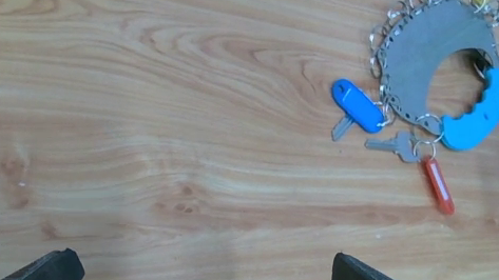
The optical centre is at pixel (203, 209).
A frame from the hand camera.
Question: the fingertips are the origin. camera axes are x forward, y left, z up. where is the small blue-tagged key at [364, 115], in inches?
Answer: 7.0, -4.6, 3.4

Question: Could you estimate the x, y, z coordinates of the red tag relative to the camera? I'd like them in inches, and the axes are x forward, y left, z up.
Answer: 13.6, -6.9, 1.2

